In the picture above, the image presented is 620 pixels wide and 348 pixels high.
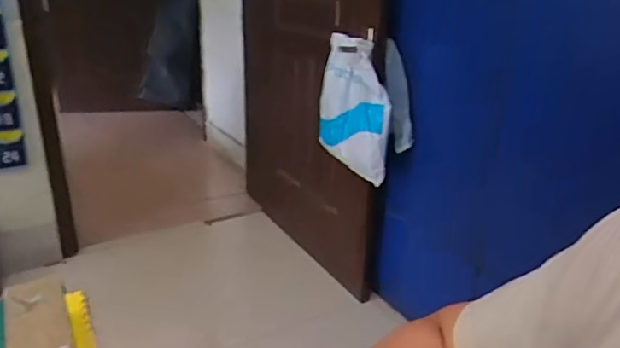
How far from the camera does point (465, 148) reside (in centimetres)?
166.1

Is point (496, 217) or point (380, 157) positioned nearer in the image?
point (380, 157)

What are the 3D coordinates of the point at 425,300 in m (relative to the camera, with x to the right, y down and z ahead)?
(0.375, 0.411, 1.756)

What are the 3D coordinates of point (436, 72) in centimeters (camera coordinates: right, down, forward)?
(35.0, -27.9, 149.6)

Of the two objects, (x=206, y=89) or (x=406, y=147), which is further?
(x=206, y=89)

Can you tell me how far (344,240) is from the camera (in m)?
1.749

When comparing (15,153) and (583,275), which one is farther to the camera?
(15,153)

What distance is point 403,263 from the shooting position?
1.751 metres

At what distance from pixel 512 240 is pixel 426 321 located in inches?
54.92

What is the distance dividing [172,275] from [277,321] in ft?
1.218

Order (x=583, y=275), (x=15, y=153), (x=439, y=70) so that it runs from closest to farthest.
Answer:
(x=583, y=275)
(x=439, y=70)
(x=15, y=153)

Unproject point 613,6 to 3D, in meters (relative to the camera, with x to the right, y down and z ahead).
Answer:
(0.805, -0.445, 1.438)

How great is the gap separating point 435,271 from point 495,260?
0.659ft

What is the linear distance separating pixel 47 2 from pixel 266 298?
1626mm

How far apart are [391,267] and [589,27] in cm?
90.2

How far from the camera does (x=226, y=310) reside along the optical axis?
1713mm

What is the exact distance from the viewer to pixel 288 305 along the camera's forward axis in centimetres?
174.7

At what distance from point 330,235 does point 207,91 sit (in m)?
0.780

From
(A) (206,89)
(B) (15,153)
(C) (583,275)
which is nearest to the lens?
(C) (583,275)

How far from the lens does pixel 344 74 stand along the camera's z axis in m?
1.430

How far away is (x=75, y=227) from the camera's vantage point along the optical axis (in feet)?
6.364

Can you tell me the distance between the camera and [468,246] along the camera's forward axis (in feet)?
5.688

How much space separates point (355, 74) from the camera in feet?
4.680
